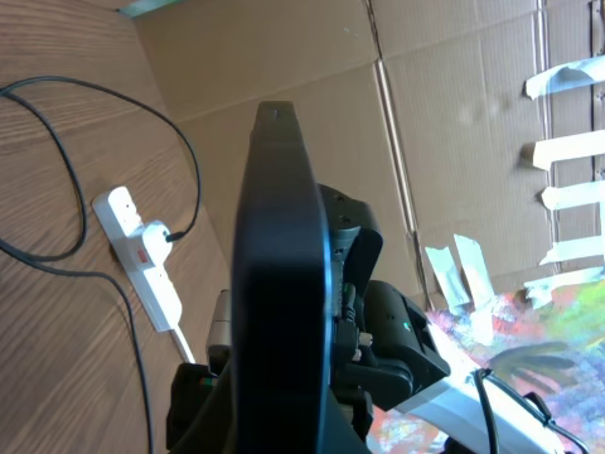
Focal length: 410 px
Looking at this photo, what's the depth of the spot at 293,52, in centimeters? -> about 79 centimeters
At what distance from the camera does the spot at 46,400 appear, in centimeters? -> about 34 centimeters
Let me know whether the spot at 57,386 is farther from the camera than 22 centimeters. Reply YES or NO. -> YES
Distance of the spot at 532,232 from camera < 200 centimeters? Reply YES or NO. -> YES
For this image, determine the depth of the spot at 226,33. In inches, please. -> about 31 inches
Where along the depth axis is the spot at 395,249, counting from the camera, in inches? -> about 38 inches
